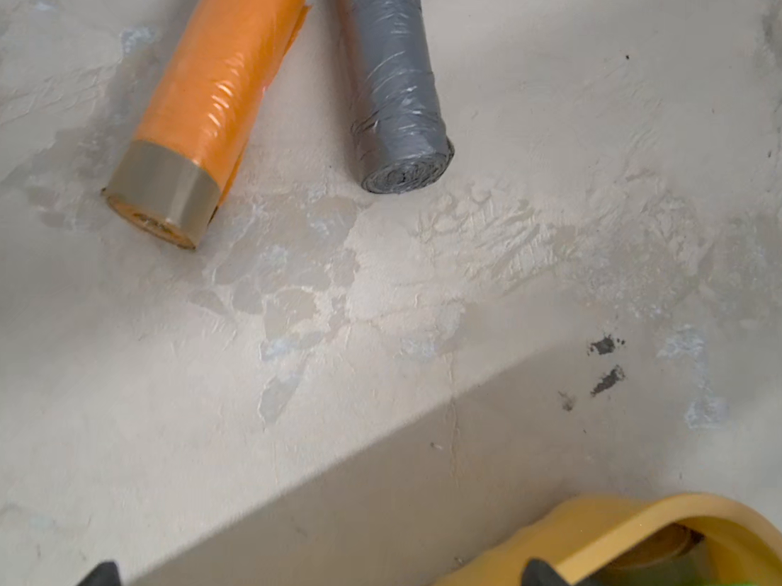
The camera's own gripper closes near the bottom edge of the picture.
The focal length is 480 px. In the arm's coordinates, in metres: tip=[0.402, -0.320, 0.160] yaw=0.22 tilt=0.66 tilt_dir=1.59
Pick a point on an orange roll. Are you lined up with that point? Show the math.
Orange roll: at (227, 67)
Where the gripper would land if it went straight down: (281, 473)
Offset right in the image ≈ -0.029 m
Offset up in the image ≈ 0.165 m
Image right, in the arm's axes = (cos(yaw), sin(yaw)) = (cos(0.22), sin(0.22)) = (0.976, 0.218)
Image up, in the arm's axes = (-sin(yaw), cos(yaw)) = (-0.218, 0.976)
Move = offset right × image right + offset up × image up = -0.029 × (0.976, 0.218) + 0.165 × (-0.218, 0.976) = (-0.064, 0.155) m
Target = tip + move = (0.402, -0.320) + (-0.064, 0.155) = (0.338, -0.165) m
Distance to move = √((-0.064)² + 0.155²) = 0.168 m
Lined up (within 0.02 m)? 0.168 ≥ 0.02, so no
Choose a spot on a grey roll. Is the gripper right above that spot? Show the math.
Grey roll: at (391, 46)
Where the gripper would land if it went straight down: (281, 473)
Offset right in the image ≈ 0.045 m
Offset up in the image ≈ 0.182 m
Image right, in the arm's axes = (cos(yaw), sin(yaw)) = (cos(0.22), sin(0.22)) = (0.976, 0.218)
Image up, in the arm's axes = (-sin(yaw), cos(yaw)) = (-0.218, 0.976)
Move = offset right × image right + offset up × image up = 0.045 × (0.976, 0.218) + 0.182 × (-0.218, 0.976) = (0.004, 0.187) m
Target = tip + move = (0.402, -0.320) + (0.004, 0.187) = (0.406, -0.133) m
Distance to move = √(0.004² + 0.187²) = 0.187 m
Lined up (within 0.02 m)? 0.187 ≥ 0.02, so no
